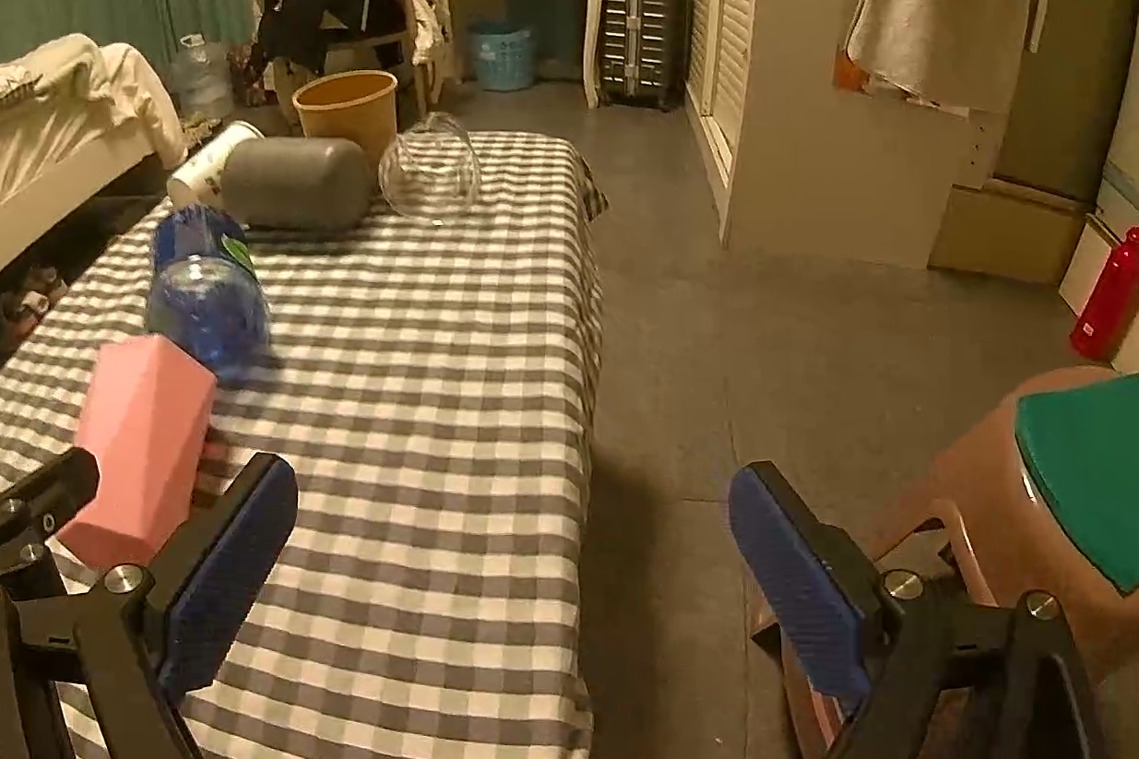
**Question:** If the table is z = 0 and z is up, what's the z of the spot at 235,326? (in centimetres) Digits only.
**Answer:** 3.0

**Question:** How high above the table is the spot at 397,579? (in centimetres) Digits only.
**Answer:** 0.0

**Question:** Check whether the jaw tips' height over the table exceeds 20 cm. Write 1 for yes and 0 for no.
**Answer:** 0

